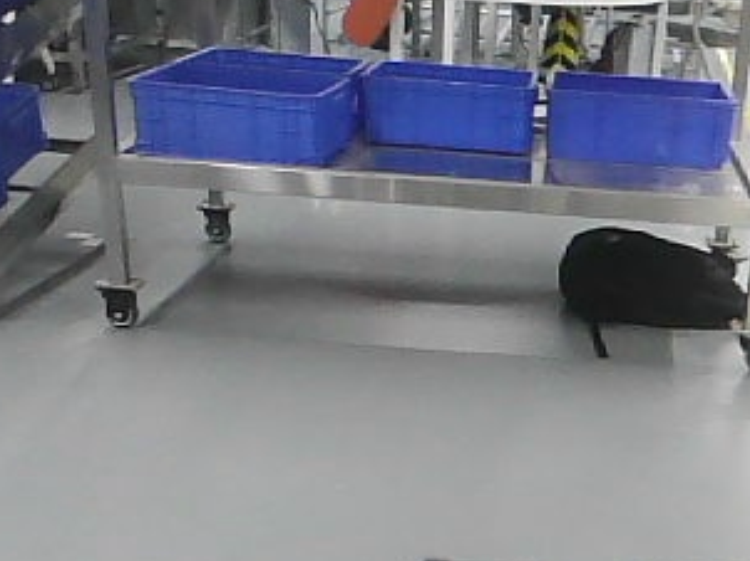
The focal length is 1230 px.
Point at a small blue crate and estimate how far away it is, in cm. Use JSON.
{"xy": [229, 103], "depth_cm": 257.0}
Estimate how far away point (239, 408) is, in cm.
232.8
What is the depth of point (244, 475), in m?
2.077
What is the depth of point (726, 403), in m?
2.509
